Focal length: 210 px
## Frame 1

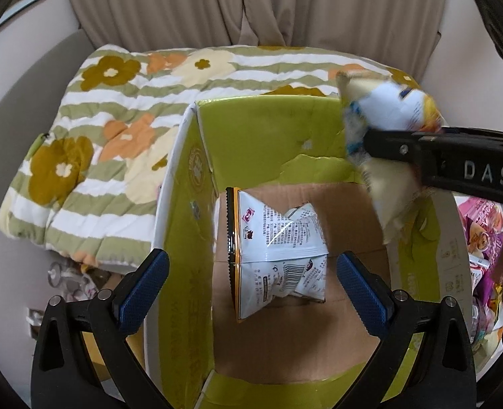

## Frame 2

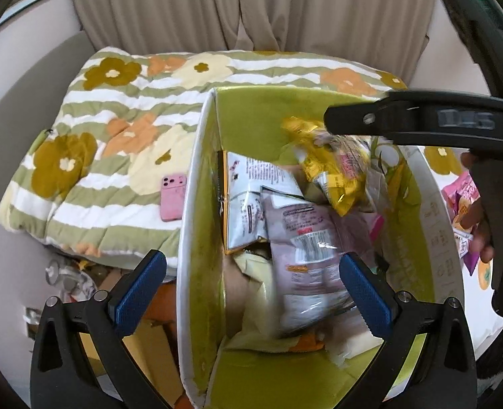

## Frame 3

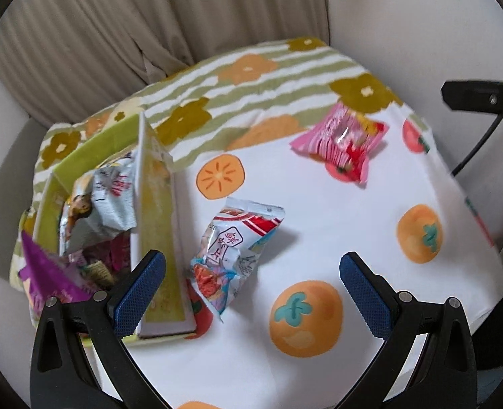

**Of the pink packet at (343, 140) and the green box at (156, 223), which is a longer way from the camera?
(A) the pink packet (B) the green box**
A

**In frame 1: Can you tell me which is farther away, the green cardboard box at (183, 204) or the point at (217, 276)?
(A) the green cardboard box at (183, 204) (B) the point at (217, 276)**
B

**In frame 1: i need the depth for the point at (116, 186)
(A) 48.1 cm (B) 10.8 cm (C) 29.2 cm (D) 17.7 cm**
A

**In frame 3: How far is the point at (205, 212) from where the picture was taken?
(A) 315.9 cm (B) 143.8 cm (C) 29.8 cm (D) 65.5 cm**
C

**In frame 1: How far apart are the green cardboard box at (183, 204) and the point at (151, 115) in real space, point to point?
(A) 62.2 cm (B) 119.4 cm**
A

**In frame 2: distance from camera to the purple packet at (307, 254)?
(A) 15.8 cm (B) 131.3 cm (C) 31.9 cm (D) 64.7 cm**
A

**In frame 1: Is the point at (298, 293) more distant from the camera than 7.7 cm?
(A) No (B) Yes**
B

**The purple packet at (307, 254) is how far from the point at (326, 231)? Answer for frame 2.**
2.4 cm

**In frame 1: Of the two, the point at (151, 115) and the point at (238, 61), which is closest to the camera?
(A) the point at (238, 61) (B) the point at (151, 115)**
B

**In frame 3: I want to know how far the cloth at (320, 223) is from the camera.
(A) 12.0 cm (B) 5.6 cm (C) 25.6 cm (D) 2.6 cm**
C

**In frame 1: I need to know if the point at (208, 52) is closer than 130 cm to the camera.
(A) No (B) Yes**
B

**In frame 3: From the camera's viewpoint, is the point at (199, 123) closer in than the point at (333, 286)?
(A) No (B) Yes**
A

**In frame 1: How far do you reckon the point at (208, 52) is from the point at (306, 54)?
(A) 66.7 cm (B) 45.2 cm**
B

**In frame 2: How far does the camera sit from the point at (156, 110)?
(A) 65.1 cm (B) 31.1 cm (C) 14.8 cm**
A

